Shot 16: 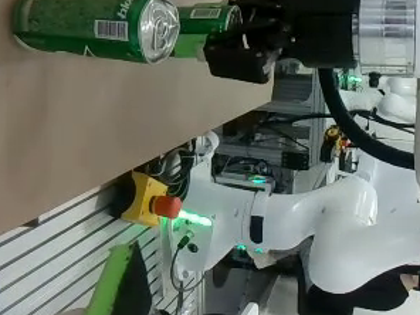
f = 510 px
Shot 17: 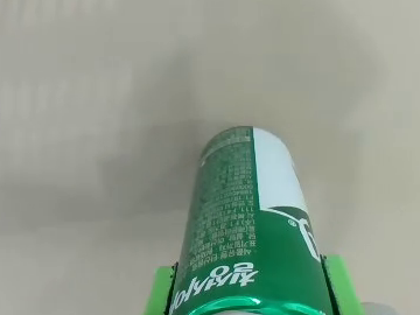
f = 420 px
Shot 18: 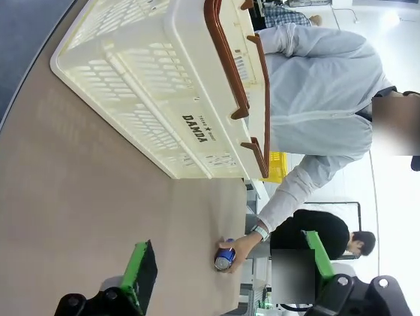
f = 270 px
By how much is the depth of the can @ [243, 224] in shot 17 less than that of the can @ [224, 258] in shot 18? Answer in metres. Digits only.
0.70
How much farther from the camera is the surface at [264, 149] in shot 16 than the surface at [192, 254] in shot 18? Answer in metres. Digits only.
2.20
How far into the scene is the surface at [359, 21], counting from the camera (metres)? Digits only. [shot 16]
0.41
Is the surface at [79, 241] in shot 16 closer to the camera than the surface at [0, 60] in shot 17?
Nope.
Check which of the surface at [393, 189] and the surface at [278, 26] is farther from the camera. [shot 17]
surface at [393, 189]
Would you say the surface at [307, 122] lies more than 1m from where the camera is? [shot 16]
Yep.
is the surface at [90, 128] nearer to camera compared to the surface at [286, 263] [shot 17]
Nope.
